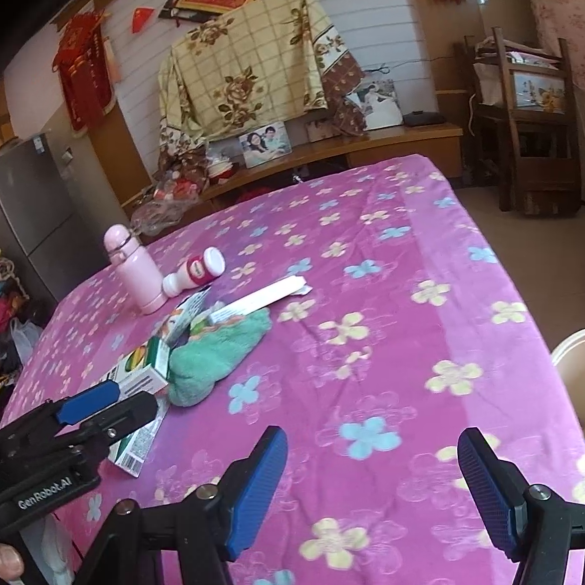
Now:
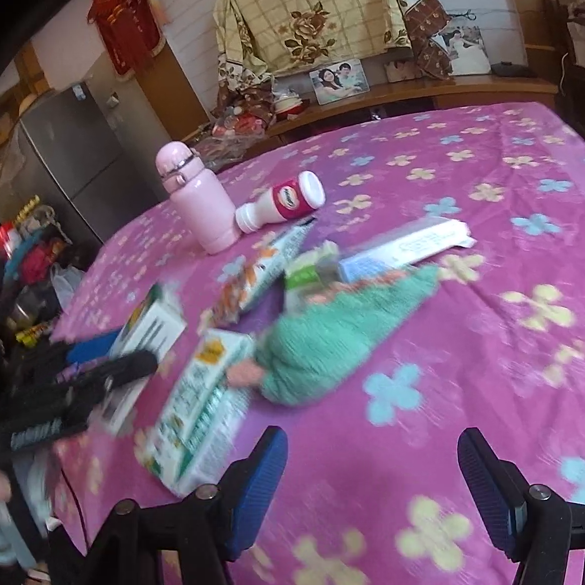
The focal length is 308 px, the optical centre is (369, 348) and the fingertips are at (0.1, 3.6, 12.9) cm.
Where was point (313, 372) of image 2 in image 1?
[190, 378]
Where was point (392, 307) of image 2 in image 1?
[238, 338]
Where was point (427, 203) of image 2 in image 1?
[291, 265]
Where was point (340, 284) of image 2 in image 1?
[208, 327]
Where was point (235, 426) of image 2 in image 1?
[157, 425]
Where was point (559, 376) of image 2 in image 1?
[347, 372]
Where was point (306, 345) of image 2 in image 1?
[186, 362]
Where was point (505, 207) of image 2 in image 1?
[344, 259]
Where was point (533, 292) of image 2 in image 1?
[343, 319]
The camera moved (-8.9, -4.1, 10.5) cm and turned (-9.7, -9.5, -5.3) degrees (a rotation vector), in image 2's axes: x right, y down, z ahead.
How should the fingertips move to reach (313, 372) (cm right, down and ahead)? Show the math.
Same point in image 1: (190, 378)
Lens distortion: too large to triangulate
Depth ≈ 16.4 cm
Right of the camera = (x − centre x) × depth / focal length = (313 − 369) × 16.4 / 308 = -3.0 cm
Down from the camera = (y − centre y) × depth / focal length = (372 − 348) × 16.4 / 308 = 1.3 cm
Offset = (right, down, depth) − fingertips = (-3.0, 1.3, 16.4) − (0.1, 3.6, 12.9) = (-3.1, -2.3, 3.5) cm
Would the fingertips close on that exact spot? no
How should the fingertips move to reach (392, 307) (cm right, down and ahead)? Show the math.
Same point in image 1: (238, 338)
Lens distortion: too large to triangulate
Depth ≈ 18.9 cm
Right of the camera = (x − centre x) × depth / focal length = (392 − 369) × 18.9 / 308 = 1.4 cm
Down from the camera = (y − centre y) × depth / focal length = (307 − 348) × 18.9 / 308 = -2.5 cm
Offset = (right, down, depth) − fingertips = (1.4, -2.5, 18.9) − (0.1, 3.6, 12.9) = (1.3, -6.1, 6.0) cm
Would the fingertips close on that exact spot? no
